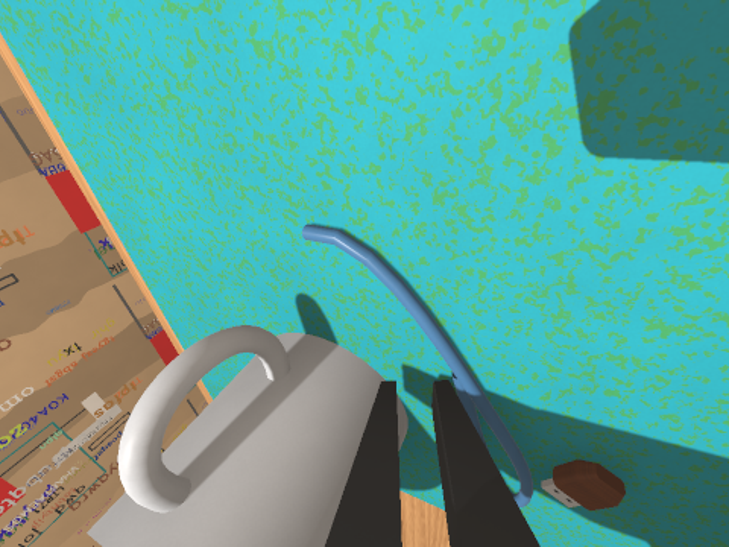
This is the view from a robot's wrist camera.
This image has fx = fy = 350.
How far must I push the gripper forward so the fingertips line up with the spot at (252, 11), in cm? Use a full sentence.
The spot at (252, 11) lies ahead of the gripper tips, along the gripper axis, by 1.3 centimeters.
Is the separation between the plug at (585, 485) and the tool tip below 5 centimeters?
Nope
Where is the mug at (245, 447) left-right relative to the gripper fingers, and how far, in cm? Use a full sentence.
The horizontal offset in the image from the tool tip to the mug at (245, 447) is 6.0 centimeters to the left.
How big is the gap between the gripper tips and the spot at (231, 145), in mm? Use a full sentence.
The gap from the gripper tips to the spot at (231, 145) is around 114 millimeters.
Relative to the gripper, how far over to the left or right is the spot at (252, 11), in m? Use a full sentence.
The arm's lateral step to align the jaws with the spot at (252, 11) is 0.045 meters to the left.
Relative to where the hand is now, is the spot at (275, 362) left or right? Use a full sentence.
To line up with the spot at (275, 362), the gripper must shift left.
